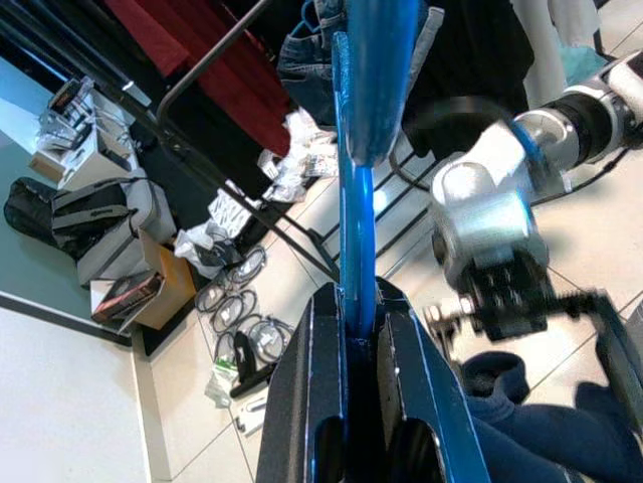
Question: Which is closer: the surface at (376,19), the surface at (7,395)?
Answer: That would be the surface at (376,19).

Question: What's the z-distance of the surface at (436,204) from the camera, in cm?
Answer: The depth is 31.1 cm.

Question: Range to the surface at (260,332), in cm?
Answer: Its depth is about 130.1 cm.

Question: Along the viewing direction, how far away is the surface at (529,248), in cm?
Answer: The depth is 27.4 cm.

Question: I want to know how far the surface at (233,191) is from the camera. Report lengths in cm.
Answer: Depth: 87.3 cm.

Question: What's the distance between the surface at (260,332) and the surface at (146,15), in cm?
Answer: They're about 91.0 cm apart.

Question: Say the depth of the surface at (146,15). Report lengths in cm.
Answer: About 84.0 cm from the camera.

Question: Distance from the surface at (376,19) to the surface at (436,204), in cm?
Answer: My estimate is 27.2 cm.

